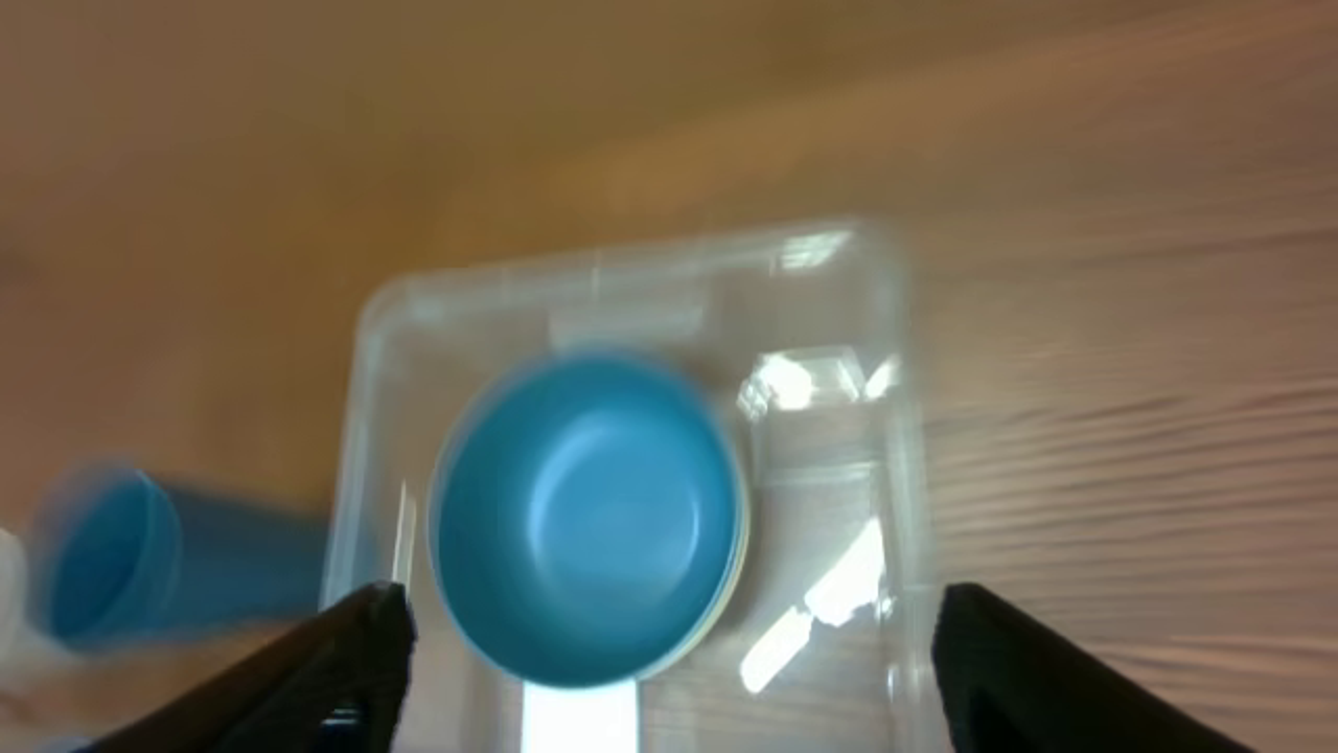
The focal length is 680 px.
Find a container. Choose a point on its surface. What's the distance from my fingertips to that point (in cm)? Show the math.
Where the fingertips would meet: pixel (661, 623), depth ≈ 9.5 cm
Container: pixel (768, 306), depth ≈ 33.5 cm
Ahead = object depth − fingertip depth = 33.5 − 9.5 = 24.0 cm
Right of the fingertips ≈ 5.2 cm
Down from the fingertips ≈ -6.8 cm
Straight-line distance = √(ahead² + right² + down²) = √(24.0² + 5.2² + (-6.8)²) = 25.5 cm
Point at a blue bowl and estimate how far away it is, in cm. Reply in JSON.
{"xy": [588, 519], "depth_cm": 40.6}
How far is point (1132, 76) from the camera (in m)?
0.41
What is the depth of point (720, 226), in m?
0.47
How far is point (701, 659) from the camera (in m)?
0.39
